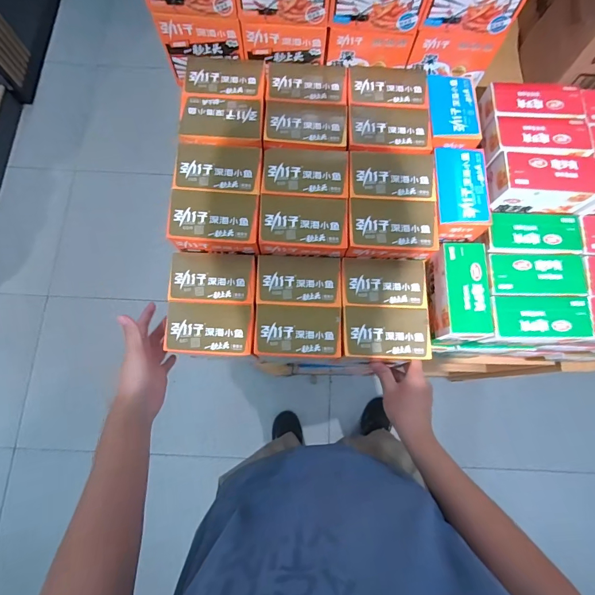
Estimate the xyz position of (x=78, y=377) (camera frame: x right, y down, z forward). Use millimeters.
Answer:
(-979, 355, 1657)

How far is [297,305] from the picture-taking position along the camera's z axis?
1.725 feet

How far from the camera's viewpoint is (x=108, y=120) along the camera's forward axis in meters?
2.165

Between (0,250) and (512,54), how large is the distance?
196.9 centimetres

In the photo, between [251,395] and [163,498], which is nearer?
[163,498]

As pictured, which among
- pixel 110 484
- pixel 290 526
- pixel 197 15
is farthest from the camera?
pixel 197 15

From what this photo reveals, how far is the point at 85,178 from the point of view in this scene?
5.576 ft

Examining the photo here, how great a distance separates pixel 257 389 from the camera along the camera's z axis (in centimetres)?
148.3

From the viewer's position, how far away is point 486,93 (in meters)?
0.583

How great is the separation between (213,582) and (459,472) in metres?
0.344

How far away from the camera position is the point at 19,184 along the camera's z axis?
174.7 cm

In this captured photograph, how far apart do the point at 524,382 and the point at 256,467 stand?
154.8cm

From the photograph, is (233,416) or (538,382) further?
(538,382)

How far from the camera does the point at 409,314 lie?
519mm

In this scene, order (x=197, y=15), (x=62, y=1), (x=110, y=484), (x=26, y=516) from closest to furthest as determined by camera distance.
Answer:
(x=110, y=484), (x=197, y=15), (x=26, y=516), (x=62, y=1)

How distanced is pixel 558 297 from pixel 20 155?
88.43 inches

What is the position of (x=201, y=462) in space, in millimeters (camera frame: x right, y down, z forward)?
(-357, 613, 1377)

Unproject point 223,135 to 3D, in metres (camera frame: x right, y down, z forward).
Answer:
(-0.106, -0.233, 0.532)

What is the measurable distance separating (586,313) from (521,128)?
283 mm

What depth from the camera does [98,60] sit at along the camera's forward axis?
2.032 meters

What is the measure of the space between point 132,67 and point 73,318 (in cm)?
153.5

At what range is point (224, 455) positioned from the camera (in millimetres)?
1400

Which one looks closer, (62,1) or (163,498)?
(163,498)
